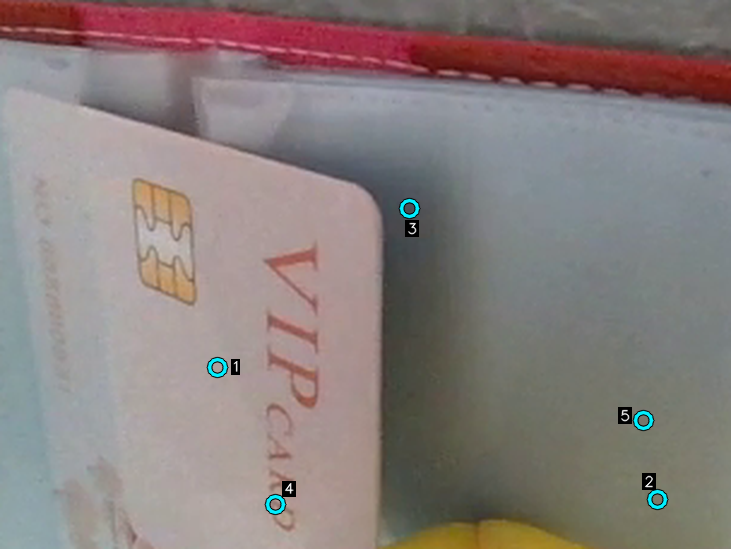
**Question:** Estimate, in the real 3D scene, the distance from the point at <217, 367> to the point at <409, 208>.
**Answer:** 3.1 centimetres

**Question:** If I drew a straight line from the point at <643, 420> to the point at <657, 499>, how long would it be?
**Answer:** 0.8 centimetres

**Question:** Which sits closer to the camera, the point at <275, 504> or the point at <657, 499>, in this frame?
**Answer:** The point at <657, 499>

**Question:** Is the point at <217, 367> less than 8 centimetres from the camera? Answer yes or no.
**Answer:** No

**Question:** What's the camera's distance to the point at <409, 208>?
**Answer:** 8.9 centimetres

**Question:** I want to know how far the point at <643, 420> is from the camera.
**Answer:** 8.2 centimetres

